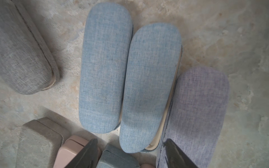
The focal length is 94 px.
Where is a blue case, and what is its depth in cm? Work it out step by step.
Position in the image: (105, 69)
Endpoints: (81, 65), (126, 71)
Size in pixels = sqrt((126 - 81)^2 + (71 - 65)^2) = 45 px
Physical size ≈ 5.9 cm
Distance from the camera = focal length * physical size / size in pixels = 94 * 5.9 / 45 = 12.3 cm
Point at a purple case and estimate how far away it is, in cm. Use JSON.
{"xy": [196, 113], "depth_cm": 10.8}
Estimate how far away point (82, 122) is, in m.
0.138
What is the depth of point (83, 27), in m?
0.155
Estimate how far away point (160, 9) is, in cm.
13.1
